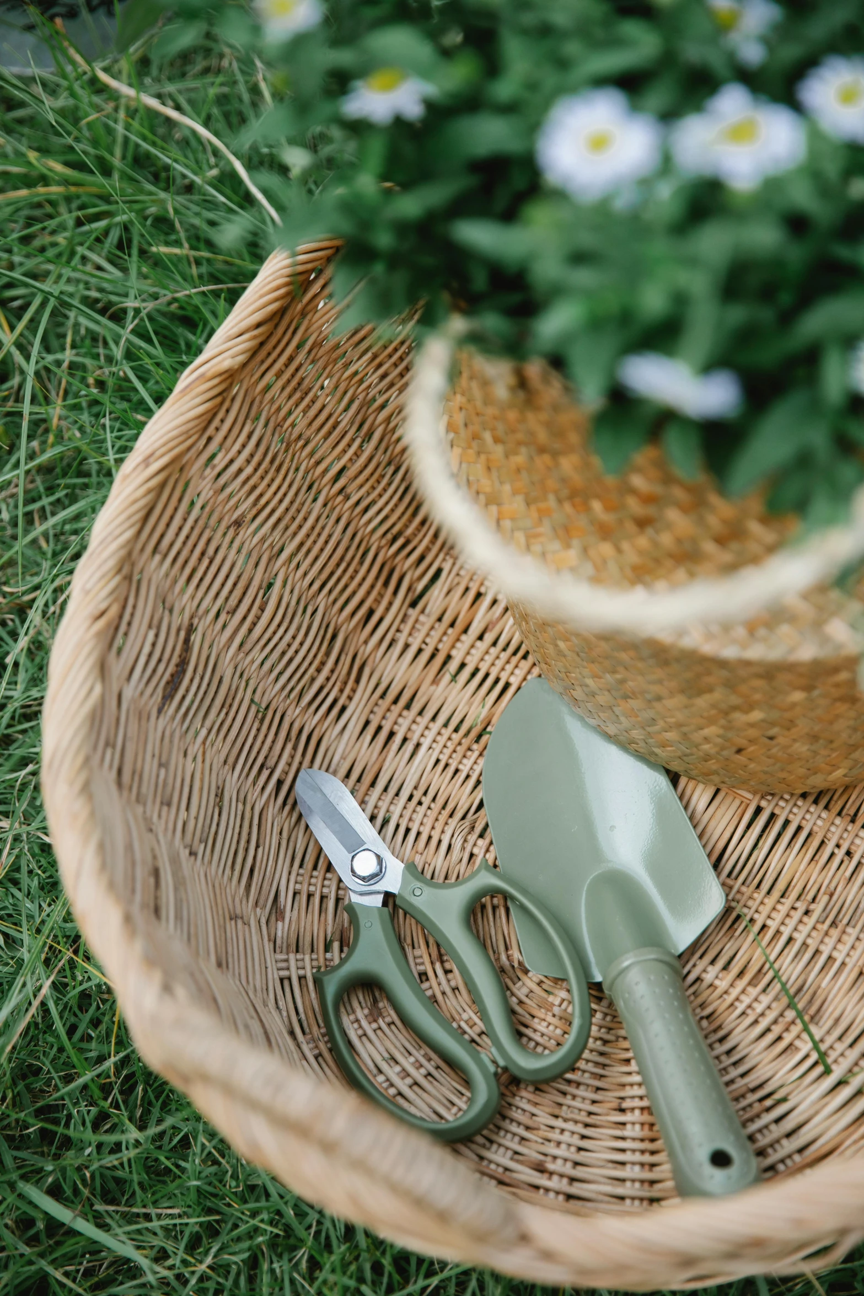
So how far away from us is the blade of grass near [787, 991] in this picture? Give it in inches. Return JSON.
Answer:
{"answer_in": 27.5}
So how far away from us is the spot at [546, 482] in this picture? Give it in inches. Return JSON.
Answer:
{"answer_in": 23.8}
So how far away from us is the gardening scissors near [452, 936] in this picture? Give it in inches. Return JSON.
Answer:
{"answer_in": 28.6}
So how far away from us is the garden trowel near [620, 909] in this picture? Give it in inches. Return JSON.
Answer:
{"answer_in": 28.2}
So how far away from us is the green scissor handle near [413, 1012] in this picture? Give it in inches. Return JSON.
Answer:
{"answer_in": 27.8}
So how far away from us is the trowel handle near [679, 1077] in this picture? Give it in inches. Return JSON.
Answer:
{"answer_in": 25.4}
